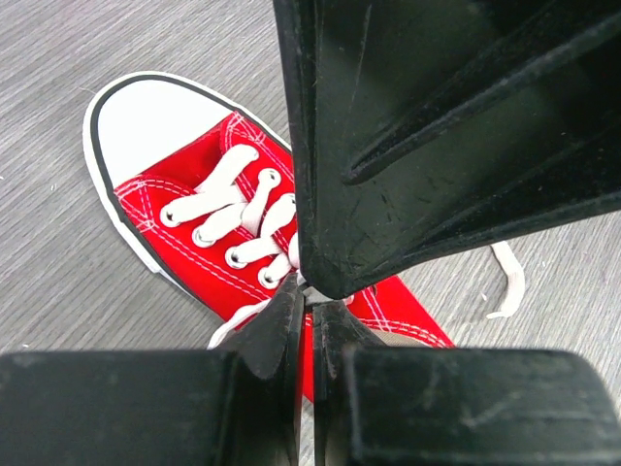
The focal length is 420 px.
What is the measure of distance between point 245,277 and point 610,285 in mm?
236

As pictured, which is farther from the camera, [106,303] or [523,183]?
[106,303]

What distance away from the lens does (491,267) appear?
0.248 m

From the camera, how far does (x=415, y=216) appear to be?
0.082 m

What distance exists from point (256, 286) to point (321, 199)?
3.72 inches

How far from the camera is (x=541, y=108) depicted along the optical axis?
0.063m

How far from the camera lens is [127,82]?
18.9cm

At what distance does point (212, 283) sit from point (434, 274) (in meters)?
0.130

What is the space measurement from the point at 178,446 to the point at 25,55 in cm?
27.4

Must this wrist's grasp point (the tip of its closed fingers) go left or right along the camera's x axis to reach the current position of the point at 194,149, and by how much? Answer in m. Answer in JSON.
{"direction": "left", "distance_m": 0.050}

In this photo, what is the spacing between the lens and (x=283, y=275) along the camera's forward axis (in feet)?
0.581

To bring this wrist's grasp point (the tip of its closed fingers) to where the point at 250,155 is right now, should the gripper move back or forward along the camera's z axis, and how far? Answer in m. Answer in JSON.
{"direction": "forward", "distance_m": 0.041}

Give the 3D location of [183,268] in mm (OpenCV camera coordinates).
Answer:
(-52, 15, 174)

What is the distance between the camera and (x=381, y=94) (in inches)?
2.69

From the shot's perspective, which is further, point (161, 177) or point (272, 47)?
point (272, 47)

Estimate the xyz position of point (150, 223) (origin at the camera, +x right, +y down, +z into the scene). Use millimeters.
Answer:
(-67, -4, 175)

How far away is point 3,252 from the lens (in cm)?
19.7

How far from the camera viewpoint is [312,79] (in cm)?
6.8

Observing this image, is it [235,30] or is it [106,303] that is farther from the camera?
[235,30]

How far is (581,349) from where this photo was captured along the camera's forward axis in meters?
0.243

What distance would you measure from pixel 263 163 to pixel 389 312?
0.284 feet

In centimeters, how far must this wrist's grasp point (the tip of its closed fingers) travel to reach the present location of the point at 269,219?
4.2

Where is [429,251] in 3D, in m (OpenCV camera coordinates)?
(0.024, 0.004, 0.084)

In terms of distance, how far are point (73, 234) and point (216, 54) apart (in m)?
0.136

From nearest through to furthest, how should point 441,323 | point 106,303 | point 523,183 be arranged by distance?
point 523,183 < point 106,303 < point 441,323

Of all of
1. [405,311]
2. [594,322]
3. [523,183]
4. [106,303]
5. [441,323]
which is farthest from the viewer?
[594,322]

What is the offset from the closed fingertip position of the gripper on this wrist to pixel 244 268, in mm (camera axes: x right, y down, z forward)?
(-25, -4, 24)
